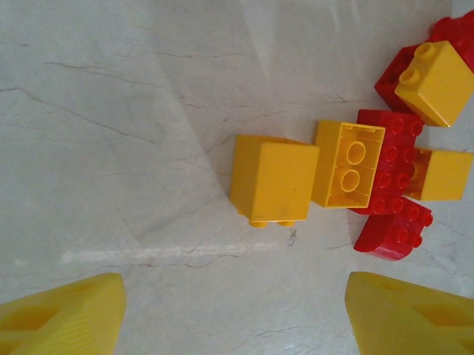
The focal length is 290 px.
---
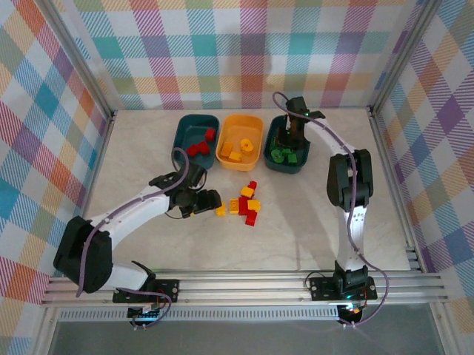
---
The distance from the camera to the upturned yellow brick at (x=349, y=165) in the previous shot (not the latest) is 0.165 metres.
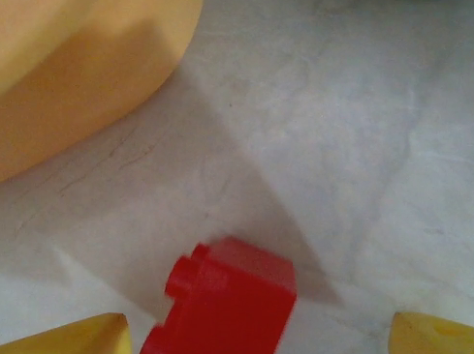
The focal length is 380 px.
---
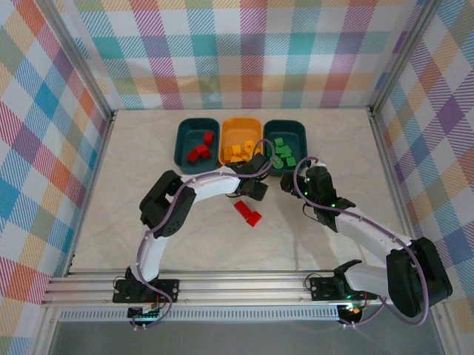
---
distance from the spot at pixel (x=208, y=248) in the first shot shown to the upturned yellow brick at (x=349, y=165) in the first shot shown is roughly 0.094 metres
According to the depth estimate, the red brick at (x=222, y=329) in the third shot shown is 0.071 metres from the camera.
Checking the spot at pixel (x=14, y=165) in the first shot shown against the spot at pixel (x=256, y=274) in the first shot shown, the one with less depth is the spot at pixel (x=14, y=165) in the first shot shown.
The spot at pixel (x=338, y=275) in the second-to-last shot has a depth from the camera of 0.098 metres.
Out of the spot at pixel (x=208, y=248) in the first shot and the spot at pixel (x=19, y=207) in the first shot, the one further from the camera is the spot at pixel (x=208, y=248) in the first shot.
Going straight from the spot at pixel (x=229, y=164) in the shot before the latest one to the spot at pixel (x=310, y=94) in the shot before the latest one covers 0.028 metres.
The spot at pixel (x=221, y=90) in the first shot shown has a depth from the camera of 0.148 metres.
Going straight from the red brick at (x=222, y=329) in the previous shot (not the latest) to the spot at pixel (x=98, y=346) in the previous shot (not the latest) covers 0.027 metres.
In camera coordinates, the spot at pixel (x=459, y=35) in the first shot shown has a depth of 0.163 metres.
